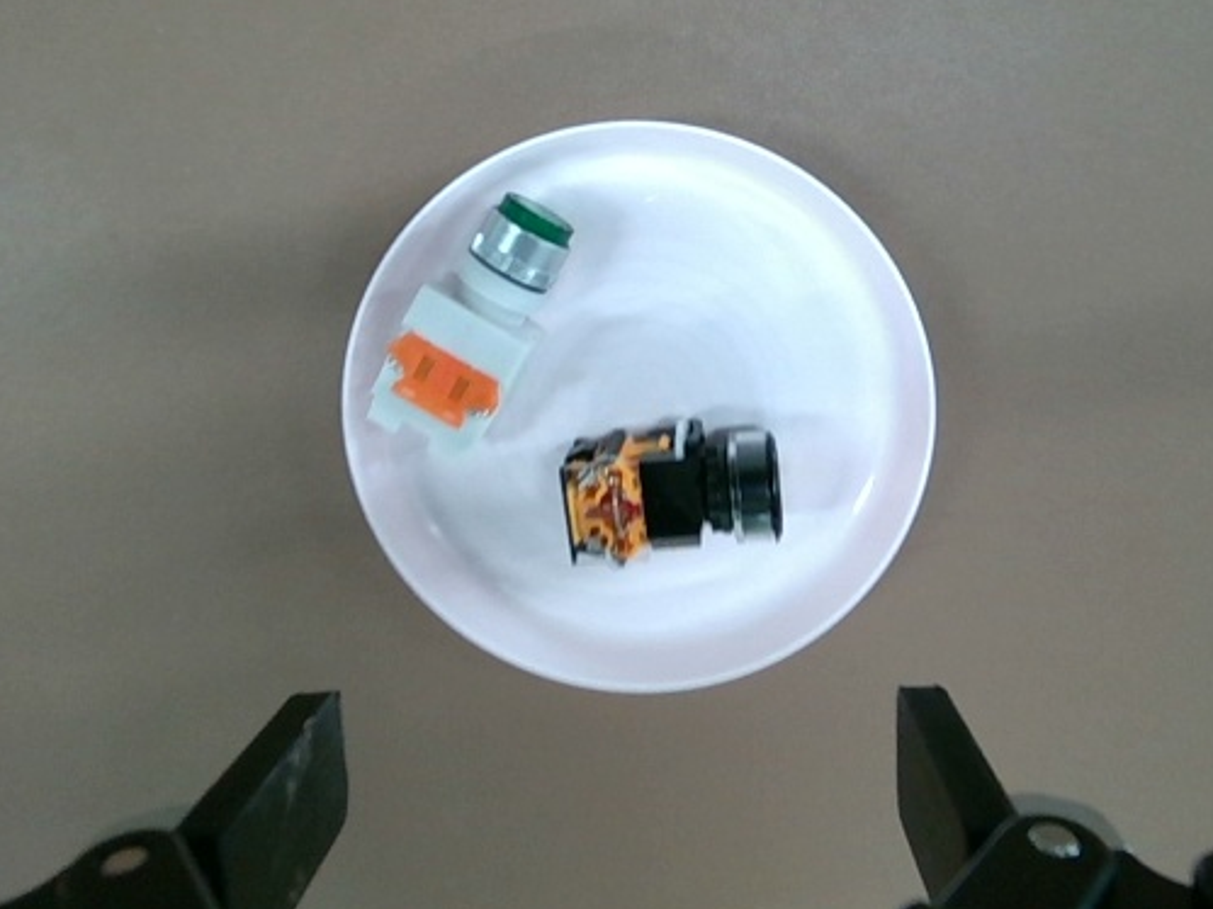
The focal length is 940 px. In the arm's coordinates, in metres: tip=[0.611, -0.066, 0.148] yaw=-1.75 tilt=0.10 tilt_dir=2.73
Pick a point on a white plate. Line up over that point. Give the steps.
White plate: at (728, 297)
Spot straight below the gripper: (650, 473)
Gap right in the image ~ 0.023 m
Gap up in the image ~ 0.050 m
Image right, in the arm's axes = (cos(yaw), sin(yaw)) = (cos(-1.75), sin(-1.75)) = (-0.178, -0.984)
Image up, in the arm's axes = (-sin(yaw), cos(yaw)) = (0.984, -0.178)
Move = gap right * image right + gap up * image up = 0.023 * (-0.178, -0.984) + 0.050 * (0.984, -0.178) = (0.045, -0.032) m
New position = tip + move = (0.611, -0.066) + (0.045, -0.032) = (0.656, -0.098) m
Length of the move = sqrt(0.045**2 + (-0.032)**2) = 0.055 m
Lined up already (within 0.02 m)? 0.055 >= 0.02, so no
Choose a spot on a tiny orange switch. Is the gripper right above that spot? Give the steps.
Tiny orange switch: at (450, 390)
Spot straight below the gripper: (650, 473)
Gap right in the image ~ -0.059 m
Gap up in the image ~ 0.027 m
Image right, in the arm's axes = (cos(yaw), sin(yaw)) = (cos(-1.75), sin(-1.75)) = (-0.178, -0.984)
Image up, in the arm's axes = (-sin(yaw), cos(yaw)) = (0.984, -0.178)
Move = gap right * image right + gap up * image up = -0.059 * (-0.178, -0.984) + 0.027 * (0.984, -0.178) = (0.037, 0.053) m
New position = tip + move = (0.611, -0.066) + (0.037, 0.053) = (0.648, -0.013) m
Length of the move = sqrt(0.037**2 + 0.053**2) = 0.065 m
Lined up (within 0.02 m)? 0.065 >= 0.02, so no
